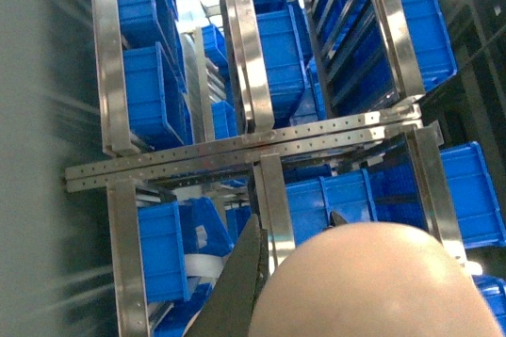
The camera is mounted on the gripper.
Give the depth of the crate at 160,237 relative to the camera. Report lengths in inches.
53.6
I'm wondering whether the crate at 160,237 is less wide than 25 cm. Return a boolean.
True
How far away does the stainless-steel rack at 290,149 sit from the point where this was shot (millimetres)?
1483
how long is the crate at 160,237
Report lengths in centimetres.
33.3
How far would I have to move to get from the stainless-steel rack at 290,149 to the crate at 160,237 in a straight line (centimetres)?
58.7
